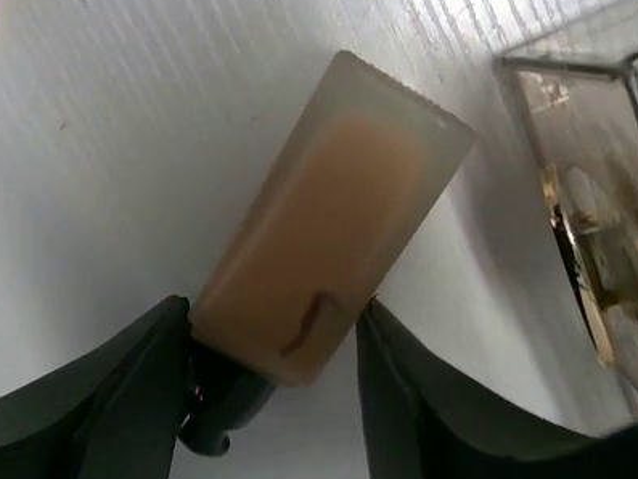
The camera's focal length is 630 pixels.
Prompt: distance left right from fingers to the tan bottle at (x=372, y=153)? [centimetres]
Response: The left-right offset of the tan bottle with respect to the end effector is 2.0 cm right.

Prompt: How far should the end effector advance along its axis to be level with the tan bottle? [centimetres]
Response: Moving straight along its axis, the tool tip reaches the level of the tan bottle after 0.8 cm.

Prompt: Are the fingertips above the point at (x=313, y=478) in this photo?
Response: Yes.

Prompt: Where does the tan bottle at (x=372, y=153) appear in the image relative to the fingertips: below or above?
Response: In the image, the tan bottle at (x=372, y=153) is above the fingertips.

